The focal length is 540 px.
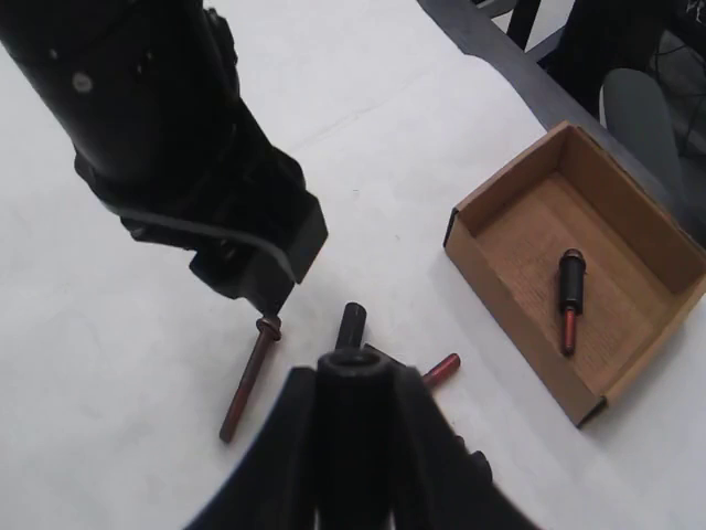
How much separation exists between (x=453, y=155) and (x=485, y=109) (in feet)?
0.221

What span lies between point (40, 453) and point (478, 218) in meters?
0.312

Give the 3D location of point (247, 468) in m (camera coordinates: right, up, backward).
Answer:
(-0.017, -0.035, -0.085)

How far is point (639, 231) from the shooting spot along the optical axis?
40.7cm

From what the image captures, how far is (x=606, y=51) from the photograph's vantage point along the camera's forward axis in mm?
1131

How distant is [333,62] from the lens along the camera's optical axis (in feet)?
1.674

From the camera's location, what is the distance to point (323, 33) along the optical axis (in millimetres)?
533

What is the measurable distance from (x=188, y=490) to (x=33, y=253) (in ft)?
0.620

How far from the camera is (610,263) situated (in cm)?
40.3

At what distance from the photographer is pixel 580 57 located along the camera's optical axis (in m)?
1.174

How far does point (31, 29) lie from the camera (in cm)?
14.9

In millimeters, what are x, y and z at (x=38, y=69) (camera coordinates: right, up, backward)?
(-91, 49, -157)

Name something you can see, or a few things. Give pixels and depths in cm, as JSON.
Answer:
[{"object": "black sleeve", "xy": [351, 326], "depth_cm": 35.2}]

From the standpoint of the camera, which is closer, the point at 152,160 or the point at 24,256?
the point at 152,160

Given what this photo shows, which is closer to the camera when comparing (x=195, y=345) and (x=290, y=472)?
(x=290, y=472)

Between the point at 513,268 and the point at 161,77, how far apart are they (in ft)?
0.946

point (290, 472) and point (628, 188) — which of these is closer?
point (290, 472)

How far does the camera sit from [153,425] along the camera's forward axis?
310 millimetres
